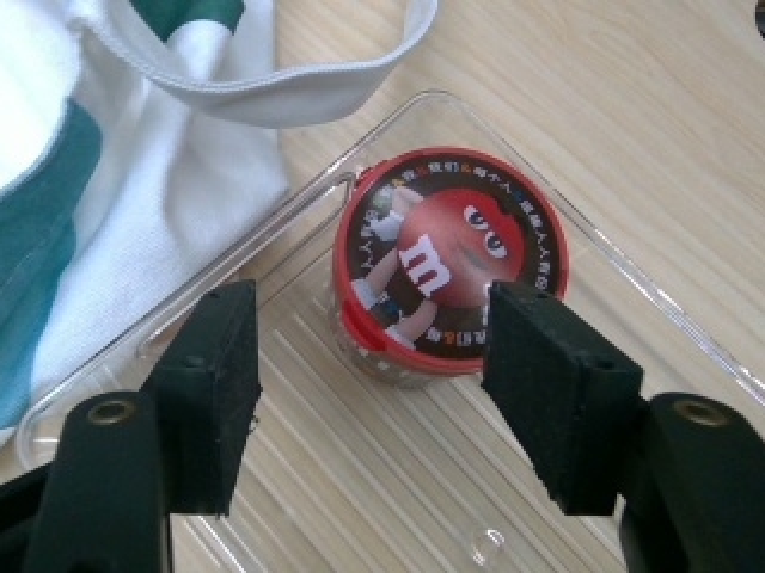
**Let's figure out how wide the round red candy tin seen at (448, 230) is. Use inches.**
About 2.5 inches across.

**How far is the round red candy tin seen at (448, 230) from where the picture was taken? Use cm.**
Roughly 14.1 centimetres from the viewpoint.

